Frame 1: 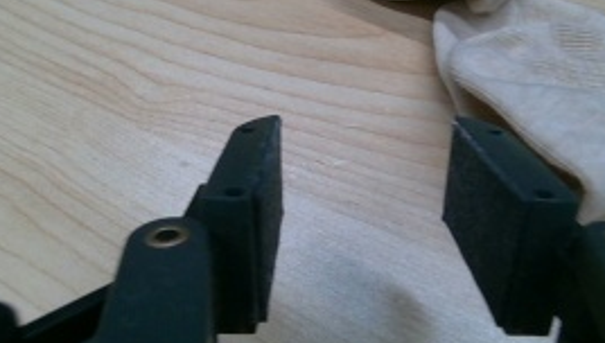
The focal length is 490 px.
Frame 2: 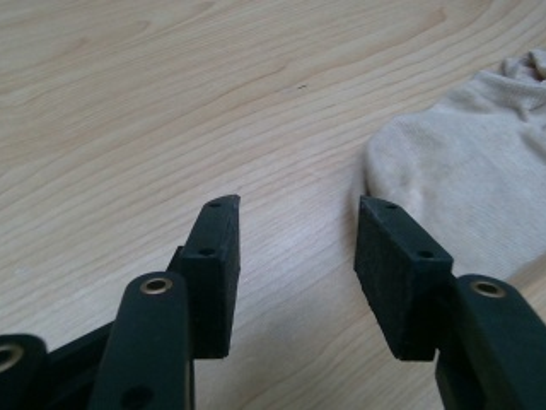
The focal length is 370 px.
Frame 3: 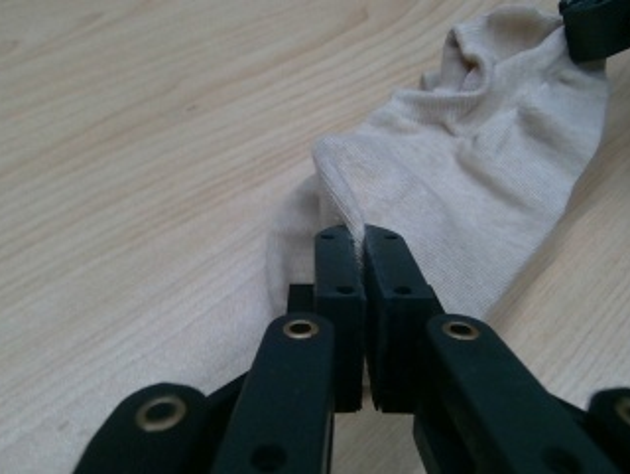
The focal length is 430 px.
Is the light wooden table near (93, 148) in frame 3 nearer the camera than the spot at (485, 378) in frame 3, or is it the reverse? The spot at (485, 378) in frame 3
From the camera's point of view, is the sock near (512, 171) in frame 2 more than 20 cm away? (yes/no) No
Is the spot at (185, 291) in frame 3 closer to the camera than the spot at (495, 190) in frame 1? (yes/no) No
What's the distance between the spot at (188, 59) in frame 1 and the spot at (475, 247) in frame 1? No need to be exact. Approx. 12 cm
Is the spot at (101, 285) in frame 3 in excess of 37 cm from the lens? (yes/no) No
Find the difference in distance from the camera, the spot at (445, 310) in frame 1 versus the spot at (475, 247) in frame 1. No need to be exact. Approx. 3 cm
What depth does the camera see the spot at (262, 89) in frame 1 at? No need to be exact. Approx. 16 cm
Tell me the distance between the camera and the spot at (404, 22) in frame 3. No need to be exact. Approx. 26 cm
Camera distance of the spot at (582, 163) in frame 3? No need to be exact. Approx. 16 cm
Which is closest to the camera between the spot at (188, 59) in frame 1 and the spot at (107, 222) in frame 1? The spot at (107, 222) in frame 1
